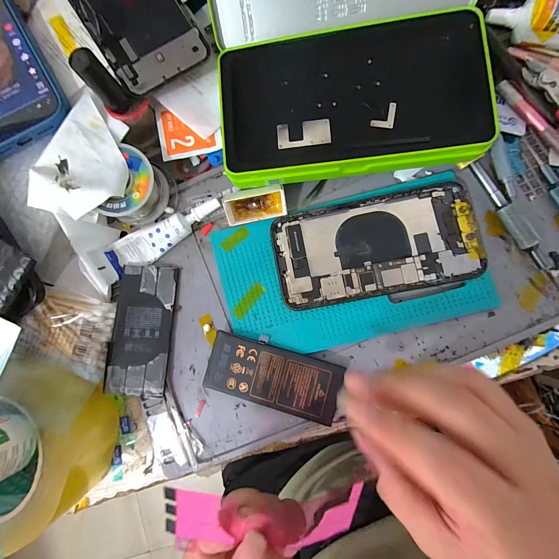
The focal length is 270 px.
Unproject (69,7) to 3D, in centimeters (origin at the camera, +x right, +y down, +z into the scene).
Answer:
(-16.2, -21.0, 20.6)

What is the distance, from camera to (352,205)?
8.25 inches

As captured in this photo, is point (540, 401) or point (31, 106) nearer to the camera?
point (31, 106)

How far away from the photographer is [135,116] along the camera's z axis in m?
0.206

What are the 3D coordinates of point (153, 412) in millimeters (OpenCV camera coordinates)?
(-101, 106, 214)

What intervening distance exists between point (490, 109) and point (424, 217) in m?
0.078

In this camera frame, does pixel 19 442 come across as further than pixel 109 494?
No

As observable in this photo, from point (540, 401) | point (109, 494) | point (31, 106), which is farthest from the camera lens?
point (540, 401)

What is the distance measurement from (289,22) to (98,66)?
0.466ft

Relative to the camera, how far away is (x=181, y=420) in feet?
0.693

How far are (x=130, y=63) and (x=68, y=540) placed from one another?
1533 millimetres

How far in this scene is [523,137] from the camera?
215 mm

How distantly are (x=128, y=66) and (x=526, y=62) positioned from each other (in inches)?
11.83

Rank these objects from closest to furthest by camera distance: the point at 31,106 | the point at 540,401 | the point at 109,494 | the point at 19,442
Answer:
the point at 19,442
the point at 31,106
the point at 109,494
the point at 540,401

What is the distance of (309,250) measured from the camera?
0.209 metres

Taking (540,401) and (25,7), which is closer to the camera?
(25,7)

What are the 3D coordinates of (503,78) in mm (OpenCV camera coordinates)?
(173, -156, 207)

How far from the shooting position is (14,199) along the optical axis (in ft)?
0.660

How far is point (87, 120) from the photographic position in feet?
0.655

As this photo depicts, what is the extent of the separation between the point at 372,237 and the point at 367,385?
4.41 inches

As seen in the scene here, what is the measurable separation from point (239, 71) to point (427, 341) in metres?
0.250

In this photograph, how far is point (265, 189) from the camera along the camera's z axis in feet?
0.686

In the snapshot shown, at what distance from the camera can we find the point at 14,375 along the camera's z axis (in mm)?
187
